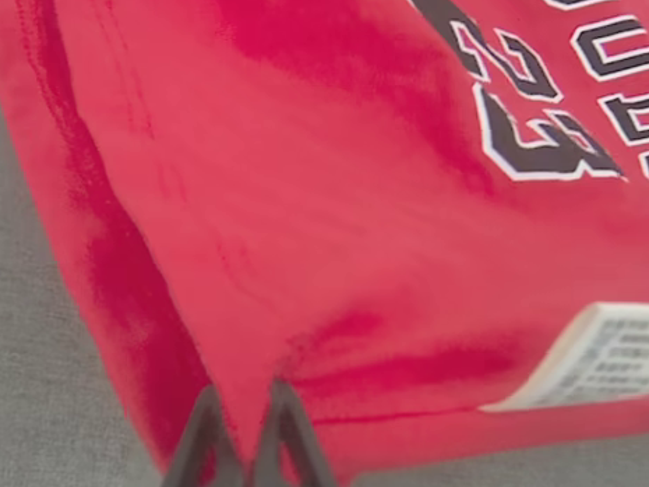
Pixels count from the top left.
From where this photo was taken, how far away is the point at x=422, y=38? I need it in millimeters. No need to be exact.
244
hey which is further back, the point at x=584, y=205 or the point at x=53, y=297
point at x=584, y=205
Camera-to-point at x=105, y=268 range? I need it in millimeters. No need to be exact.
174
